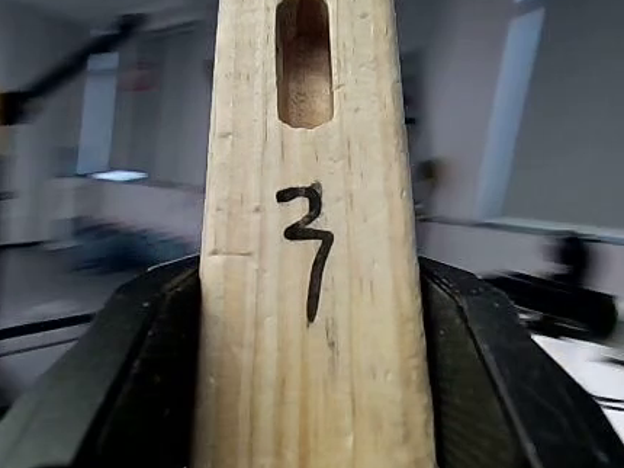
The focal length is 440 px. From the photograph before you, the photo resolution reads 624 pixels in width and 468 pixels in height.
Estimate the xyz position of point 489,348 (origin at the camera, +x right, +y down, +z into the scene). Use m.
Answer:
(0.025, 0.016, 0.062)

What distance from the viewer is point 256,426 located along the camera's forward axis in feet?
0.239

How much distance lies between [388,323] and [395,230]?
17mm

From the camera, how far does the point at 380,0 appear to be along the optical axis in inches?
3.79

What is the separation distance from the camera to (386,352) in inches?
2.94

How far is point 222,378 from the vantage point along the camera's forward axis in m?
0.076

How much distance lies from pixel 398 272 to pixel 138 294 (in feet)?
0.143

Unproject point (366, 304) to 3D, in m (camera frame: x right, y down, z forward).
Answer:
(0.010, 0.012, 0.077)

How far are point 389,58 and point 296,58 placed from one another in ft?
0.070

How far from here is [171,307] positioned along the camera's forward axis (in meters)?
0.070

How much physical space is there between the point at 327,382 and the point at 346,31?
0.232 feet

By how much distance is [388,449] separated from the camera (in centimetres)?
7.1

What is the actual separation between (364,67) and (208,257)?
50mm

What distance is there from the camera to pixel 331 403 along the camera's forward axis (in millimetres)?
73

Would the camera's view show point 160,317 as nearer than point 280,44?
Yes

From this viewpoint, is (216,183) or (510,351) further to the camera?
(216,183)

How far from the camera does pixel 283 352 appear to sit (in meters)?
0.075

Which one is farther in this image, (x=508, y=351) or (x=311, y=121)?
(x=311, y=121)

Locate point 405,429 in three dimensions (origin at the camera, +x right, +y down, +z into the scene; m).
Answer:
(0.015, 0.032, 0.072)

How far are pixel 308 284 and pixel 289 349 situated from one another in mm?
12

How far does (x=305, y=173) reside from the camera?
0.086m
